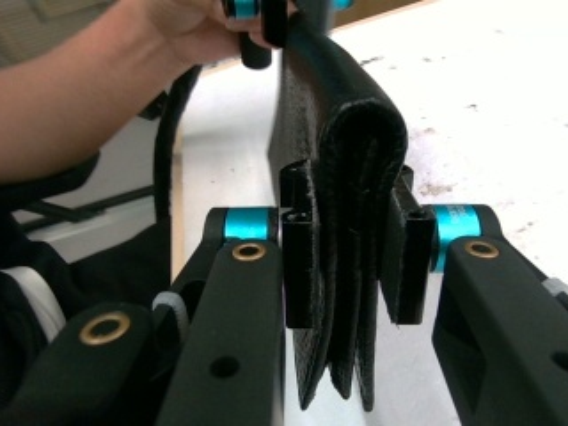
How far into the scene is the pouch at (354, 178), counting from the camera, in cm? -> 9.0 cm
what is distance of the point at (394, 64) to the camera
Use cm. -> 41.8 cm
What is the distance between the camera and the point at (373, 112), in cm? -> 8.3 cm
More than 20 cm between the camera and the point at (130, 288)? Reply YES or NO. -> YES
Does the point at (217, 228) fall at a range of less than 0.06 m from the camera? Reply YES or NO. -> NO
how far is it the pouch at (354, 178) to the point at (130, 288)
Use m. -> 0.337 m
